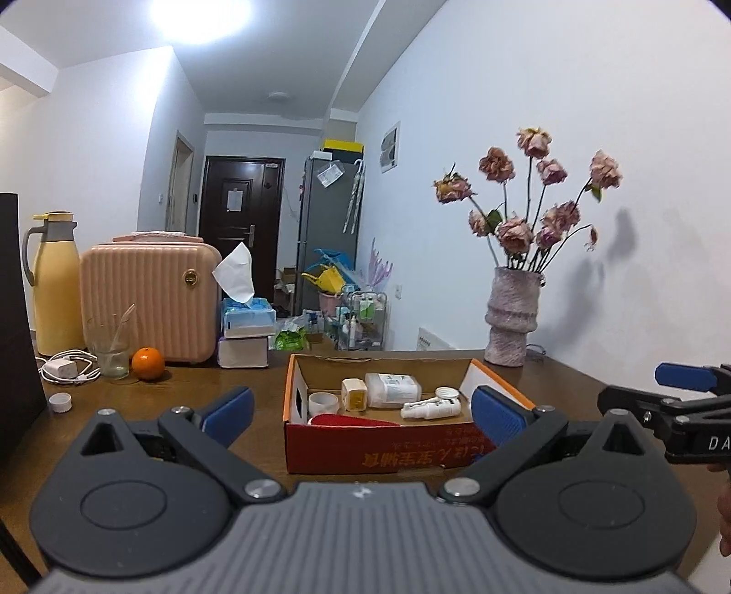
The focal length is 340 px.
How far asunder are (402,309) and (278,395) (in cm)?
158.3

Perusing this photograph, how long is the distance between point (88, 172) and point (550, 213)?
125.00 inches

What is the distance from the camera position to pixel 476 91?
1.253m

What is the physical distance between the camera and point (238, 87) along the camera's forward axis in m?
3.092

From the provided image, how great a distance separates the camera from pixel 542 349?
0.863 m

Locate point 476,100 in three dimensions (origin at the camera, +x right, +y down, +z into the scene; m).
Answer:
(0.494, -0.907, 1.258)

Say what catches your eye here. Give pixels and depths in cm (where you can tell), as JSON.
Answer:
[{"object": "white cap", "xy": [60, 402]}, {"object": "cardboard box", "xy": [411, 450], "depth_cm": 36.3}]

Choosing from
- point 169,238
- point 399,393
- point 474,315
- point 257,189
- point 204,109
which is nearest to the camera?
point 399,393

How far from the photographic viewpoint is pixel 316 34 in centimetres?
211.0

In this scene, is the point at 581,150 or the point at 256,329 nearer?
the point at 256,329

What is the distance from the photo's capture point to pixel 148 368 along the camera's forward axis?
0.502 m

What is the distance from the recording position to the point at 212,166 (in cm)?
422.5

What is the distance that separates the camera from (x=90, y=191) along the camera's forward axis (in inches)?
80.28

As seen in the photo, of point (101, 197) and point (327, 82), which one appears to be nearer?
point (101, 197)

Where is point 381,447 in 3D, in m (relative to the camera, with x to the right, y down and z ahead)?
(0.018, 0.157, 0.355)

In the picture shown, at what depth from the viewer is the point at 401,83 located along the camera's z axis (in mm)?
2173

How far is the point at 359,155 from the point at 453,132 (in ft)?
6.096

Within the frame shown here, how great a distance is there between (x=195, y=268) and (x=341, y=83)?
3069 millimetres
